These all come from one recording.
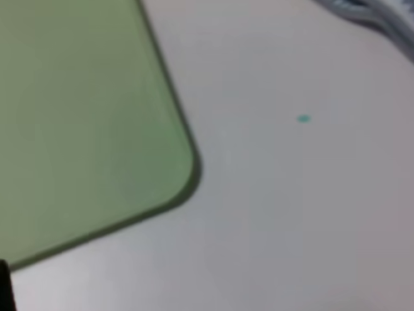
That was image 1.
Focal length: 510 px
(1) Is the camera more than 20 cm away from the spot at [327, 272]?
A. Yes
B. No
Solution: A.
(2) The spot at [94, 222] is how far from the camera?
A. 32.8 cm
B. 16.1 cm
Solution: A.
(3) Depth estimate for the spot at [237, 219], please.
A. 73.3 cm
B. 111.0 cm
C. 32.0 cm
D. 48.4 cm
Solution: C.
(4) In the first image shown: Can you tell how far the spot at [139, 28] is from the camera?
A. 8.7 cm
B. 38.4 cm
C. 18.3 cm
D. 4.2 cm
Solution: B.
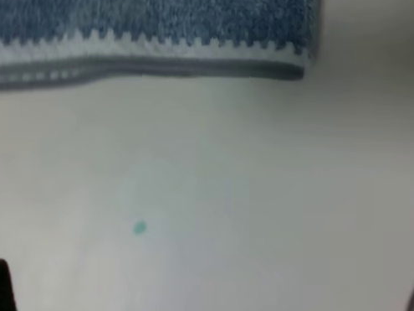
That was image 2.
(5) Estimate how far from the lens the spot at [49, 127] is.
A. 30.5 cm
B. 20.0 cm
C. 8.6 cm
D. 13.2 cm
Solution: A.
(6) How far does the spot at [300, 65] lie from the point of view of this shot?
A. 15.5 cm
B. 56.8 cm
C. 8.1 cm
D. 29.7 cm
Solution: D.
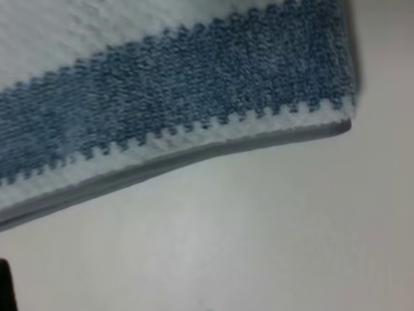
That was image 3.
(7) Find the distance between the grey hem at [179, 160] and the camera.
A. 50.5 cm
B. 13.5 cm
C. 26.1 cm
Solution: C.
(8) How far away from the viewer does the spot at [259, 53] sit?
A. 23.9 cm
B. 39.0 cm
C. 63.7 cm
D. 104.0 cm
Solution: A.
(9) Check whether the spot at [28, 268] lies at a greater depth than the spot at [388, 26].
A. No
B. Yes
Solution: B.
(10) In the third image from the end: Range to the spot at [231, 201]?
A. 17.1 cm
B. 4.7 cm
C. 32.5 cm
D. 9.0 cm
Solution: C.
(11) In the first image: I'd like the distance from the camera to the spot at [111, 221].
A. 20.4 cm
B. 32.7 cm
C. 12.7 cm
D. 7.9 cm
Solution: B.
